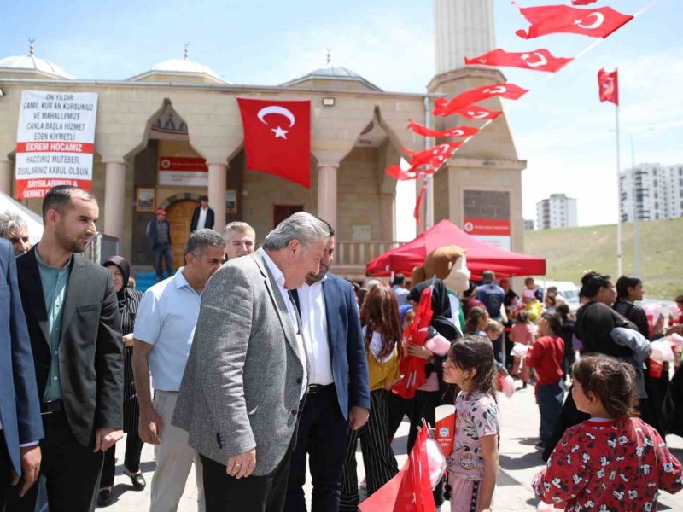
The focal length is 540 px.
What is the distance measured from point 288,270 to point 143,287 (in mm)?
14984

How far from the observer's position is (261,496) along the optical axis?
2315 mm

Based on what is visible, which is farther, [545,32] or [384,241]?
[384,241]

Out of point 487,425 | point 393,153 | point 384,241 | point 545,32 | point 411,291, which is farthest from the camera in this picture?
point 393,153

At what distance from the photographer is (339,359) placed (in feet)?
10.7

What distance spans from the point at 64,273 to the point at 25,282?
0.65ft

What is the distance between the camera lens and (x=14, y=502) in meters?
2.36

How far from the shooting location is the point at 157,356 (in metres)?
3.42

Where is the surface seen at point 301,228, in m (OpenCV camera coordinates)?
(-0.19, -0.13, 2.55)

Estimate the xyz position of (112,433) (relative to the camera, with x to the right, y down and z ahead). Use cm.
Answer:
(-112, 86, 261)

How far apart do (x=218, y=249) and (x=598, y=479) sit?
8.09ft

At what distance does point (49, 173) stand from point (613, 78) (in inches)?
747

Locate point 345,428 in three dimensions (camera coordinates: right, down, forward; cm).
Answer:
(2, 104, 326)

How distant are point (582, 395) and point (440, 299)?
1954mm

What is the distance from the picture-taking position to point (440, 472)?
9.38 ft

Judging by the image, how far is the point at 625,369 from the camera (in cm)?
262

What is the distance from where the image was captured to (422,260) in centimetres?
909

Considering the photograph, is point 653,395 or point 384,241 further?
point 384,241

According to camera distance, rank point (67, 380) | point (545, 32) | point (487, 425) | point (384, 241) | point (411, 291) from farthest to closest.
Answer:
point (384, 241) → point (545, 32) → point (411, 291) → point (487, 425) → point (67, 380)

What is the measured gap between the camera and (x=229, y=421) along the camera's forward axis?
7.14 feet

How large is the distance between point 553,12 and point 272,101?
10.4m

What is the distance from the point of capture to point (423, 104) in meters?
17.4

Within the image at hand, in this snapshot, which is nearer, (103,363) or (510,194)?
(103,363)
